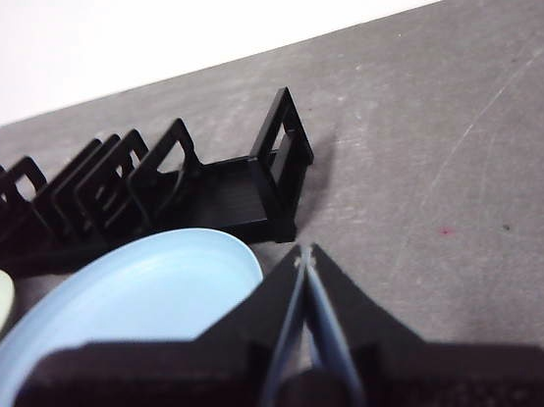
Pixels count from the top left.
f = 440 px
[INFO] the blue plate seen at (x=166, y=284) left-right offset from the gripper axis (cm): left 10.7
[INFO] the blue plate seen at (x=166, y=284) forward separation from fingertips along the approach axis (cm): 17.1
